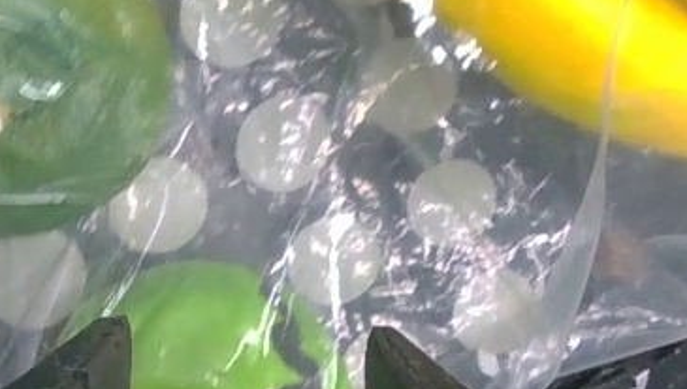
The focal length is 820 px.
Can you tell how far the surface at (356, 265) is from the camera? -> 24.0 cm
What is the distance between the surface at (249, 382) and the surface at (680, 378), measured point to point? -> 27.6 cm
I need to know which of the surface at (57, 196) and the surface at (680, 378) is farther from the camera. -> the surface at (680, 378)
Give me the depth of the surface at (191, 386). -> 18.0 cm
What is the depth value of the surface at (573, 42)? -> 16.4 cm
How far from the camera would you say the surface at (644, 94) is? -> 16.8 cm
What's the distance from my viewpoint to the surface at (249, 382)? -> 18.5 cm
